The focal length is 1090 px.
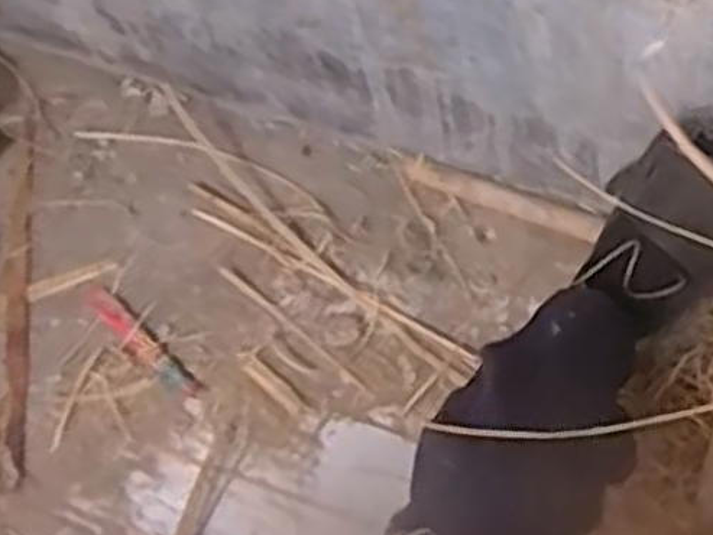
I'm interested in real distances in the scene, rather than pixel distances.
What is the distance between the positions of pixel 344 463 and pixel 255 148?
1.286ft

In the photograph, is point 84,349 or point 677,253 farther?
point 84,349

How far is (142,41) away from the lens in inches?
50.13

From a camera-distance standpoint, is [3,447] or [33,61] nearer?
[3,447]

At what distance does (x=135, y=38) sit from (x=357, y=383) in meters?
0.482

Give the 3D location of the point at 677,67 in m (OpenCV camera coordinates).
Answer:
(0.273, -0.171, 0.896)

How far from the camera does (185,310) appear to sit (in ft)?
3.885

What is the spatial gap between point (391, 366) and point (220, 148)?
343mm

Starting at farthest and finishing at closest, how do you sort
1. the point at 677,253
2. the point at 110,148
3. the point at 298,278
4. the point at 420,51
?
1. the point at 110,148
2. the point at 298,278
3. the point at 420,51
4. the point at 677,253

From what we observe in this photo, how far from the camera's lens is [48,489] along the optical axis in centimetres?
111.6

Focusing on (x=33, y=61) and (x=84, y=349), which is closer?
(x=84, y=349)

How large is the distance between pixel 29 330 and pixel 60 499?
0.632 ft

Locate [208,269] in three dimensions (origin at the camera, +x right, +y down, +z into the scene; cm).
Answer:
(-15.3, 0.1, 119.8)

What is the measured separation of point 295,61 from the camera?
3.789 feet

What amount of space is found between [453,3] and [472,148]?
0.216 m

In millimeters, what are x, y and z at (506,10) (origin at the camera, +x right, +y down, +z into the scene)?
(132, -227, 944)

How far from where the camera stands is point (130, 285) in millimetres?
1208

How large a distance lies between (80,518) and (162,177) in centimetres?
38.3

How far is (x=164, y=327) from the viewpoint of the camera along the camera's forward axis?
1176 millimetres

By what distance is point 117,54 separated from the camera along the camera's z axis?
4.326ft

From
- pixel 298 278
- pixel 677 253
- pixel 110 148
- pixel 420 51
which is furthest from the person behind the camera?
pixel 110 148

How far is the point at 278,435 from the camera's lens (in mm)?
1100

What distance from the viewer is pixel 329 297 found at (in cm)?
115.0
